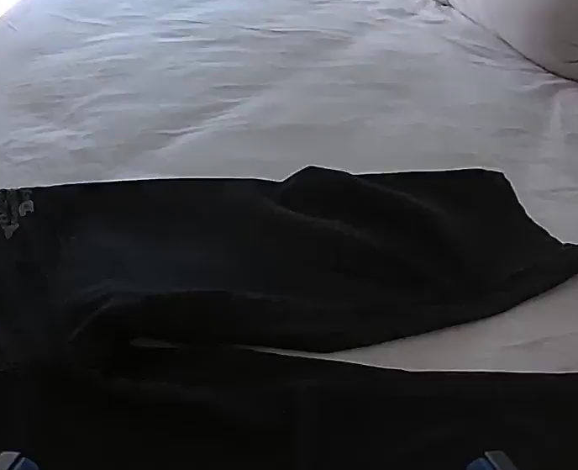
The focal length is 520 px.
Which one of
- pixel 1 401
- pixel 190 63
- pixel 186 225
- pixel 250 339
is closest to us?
pixel 1 401

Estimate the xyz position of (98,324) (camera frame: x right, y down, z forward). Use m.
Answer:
(-0.121, 0.055, 0.310)

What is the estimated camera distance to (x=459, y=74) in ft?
2.90

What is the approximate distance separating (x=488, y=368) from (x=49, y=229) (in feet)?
1.26

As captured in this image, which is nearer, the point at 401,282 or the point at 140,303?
the point at 140,303

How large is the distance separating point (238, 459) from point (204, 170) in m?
0.33

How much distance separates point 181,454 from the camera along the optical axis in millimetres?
279

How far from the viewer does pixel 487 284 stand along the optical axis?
1.488 ft

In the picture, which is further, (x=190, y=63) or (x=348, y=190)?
(x=190, y=63)

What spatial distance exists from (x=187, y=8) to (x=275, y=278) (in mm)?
817

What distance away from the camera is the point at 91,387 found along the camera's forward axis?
29.4cm

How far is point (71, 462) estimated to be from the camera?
0.859 ft

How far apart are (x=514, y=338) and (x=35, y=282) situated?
0.40 m

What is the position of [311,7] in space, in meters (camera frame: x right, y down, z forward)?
(0.057, -0.528, 1.116)

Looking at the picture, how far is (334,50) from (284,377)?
0.71 metres

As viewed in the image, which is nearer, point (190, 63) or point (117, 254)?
point (117, 254)

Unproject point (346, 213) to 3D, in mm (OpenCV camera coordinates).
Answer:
(54, -20, 488)

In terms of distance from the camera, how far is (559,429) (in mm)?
338

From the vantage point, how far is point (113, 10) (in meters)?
0.98

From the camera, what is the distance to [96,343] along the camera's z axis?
30.6 centimetres

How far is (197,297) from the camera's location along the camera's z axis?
1.144ft

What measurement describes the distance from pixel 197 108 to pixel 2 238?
12.85 inches

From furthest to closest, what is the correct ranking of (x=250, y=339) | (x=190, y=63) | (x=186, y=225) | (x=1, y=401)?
(x=190, y=63)
(x=186, y=225)
(x=250, y=339)
(x=1, y=401)
